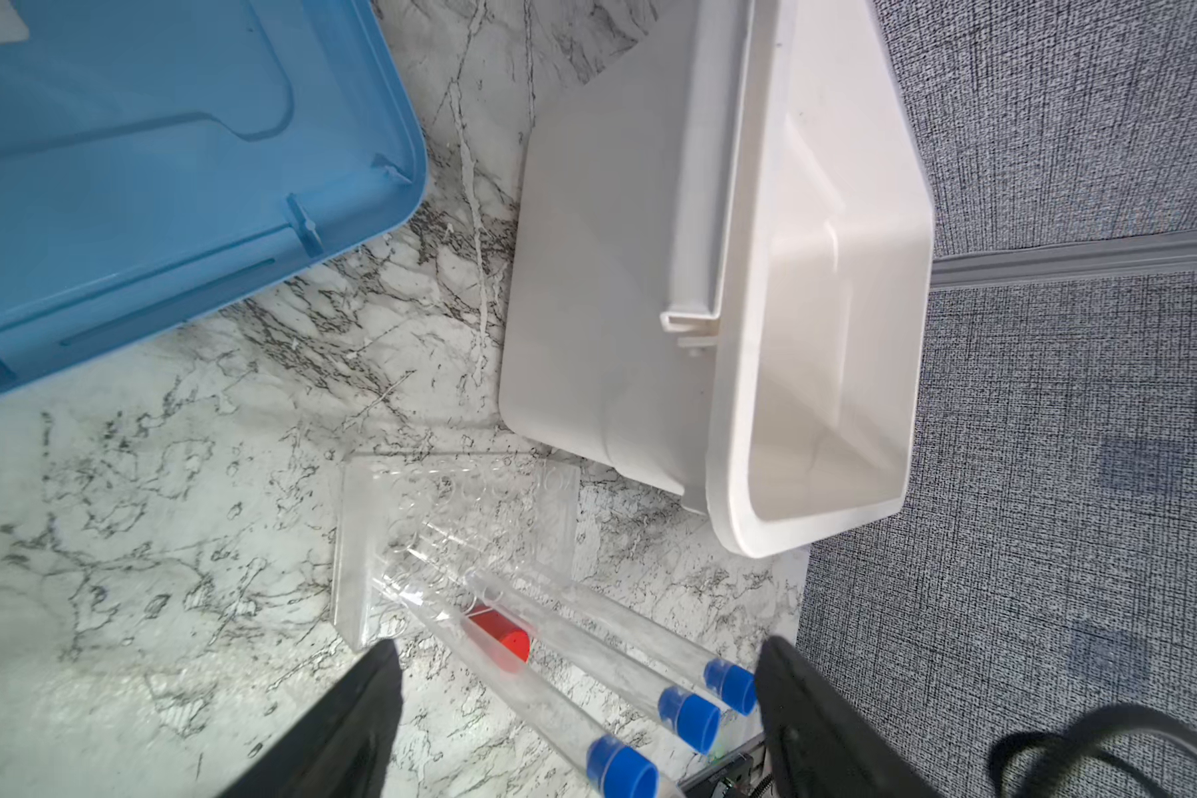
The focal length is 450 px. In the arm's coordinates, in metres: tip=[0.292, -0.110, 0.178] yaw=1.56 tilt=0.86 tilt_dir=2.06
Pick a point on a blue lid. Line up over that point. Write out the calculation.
Blue lid: at (618, 769)
Spot straight below the gripper: (316, 498)
Error right in the picture ~ 0.036 m
Error up in the picture ~ -0.056 m
Picture right, in the arm's axes = (cos(yaw), sin(yaw)) = (cos(1.56), sin(1.56)) = (0.011, 1.000)
Picture up, in the arm's axes = (-sin(yaw), cos(yaw)) = (-1.000, 0.011)
Move = error right * picture right + error up * picture up = 0.036 * (0.011, 1.000) + (-0.056) * (-1.000, 0.011) = (0.056, 0.035) m
New position = tip + move = (0.292, -0.110) + (0.056, 0.035) = (0.348, -0.075) m
Length of the move = sqrt(0.056**2 + 0.035**2) = 0.066 m
Lined up already (within 0.02 m)? 0.066 >= 0.02, so no
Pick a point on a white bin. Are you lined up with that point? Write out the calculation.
White bin: at (725, 251)
Spot straight below the gripper: (316, 498)
Error right in the picture ~ 0.061 m
Error up in the picture ~ 0.090 m
Picture right, in the arm's axes = (cos(yaw), sin(yaw)) = (cos(1.56), sin(1.56)) = (0.011, 1.000)
Picture up, in the arm's axes = (-sin(yaw), cos(yaw)) = (-1.000, 0.011)
Move = error right * picture right + error up * picture up = 0.061 * (0.011, 1.000) + 0.090 * (-1.000, 0.011) = (-0.089, 0.062) m
New position = tip + move = (0.292, -0.110) + (-0.089, 0.062) = (0.203, -0.048) m
Length of the move = sqrt((-0.089)**2 + 0.062**2) = 0.108 m
Lined up (within 0.02 m)? 0.108 >= 0.02, so no
